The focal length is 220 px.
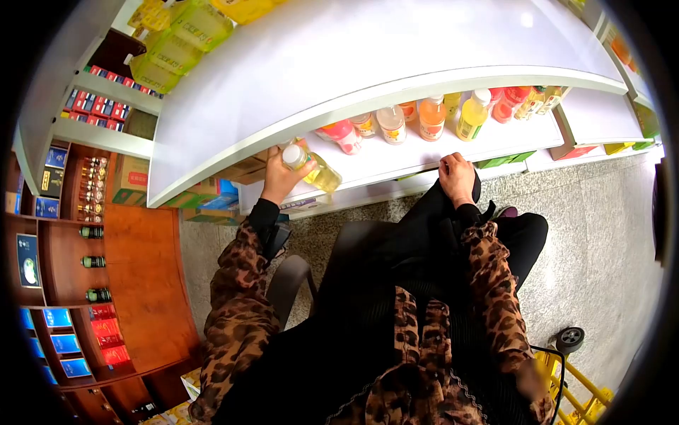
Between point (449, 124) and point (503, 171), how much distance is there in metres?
0.544

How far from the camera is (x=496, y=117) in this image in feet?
1.511

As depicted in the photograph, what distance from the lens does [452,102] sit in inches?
17.55

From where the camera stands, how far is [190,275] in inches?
60.67

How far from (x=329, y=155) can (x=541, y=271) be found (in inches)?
46.03

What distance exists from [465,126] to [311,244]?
0.892 meters

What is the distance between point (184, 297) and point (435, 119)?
2225 millimetres

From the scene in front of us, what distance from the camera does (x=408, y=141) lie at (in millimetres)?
558

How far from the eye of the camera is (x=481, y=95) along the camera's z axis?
12.66 inches

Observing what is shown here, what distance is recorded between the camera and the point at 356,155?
0.576 meters

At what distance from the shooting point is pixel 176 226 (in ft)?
5.031

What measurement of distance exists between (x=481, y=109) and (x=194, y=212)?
3.790 feet

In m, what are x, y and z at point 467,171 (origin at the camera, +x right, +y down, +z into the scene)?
(0.285, -0.089, 0.422)

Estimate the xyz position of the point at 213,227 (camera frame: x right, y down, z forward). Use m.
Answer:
(-0.962, 0.121, 1.445)

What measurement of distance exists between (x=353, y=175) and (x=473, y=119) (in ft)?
1.106

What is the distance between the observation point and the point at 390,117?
0.438 metres

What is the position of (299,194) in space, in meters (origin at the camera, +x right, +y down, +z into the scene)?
(-0.123, -0.052, 0.646)

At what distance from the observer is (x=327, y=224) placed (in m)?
1.087
